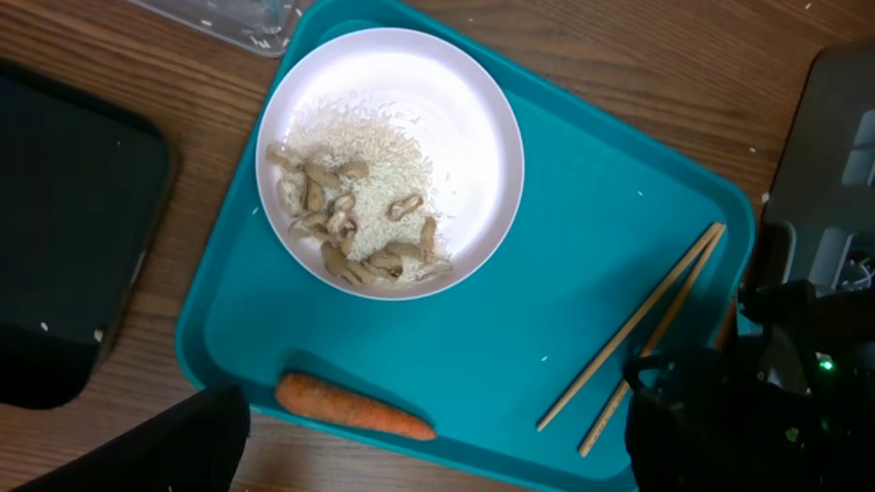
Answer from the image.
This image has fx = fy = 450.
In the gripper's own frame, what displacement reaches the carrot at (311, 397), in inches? left 3.5, then down 6.1, then forward 6.2
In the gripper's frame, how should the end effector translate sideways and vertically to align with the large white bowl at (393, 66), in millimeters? left 32, then up 50
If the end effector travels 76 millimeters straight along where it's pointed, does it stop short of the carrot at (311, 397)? yep
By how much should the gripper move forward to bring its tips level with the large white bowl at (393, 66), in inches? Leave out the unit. 10.4
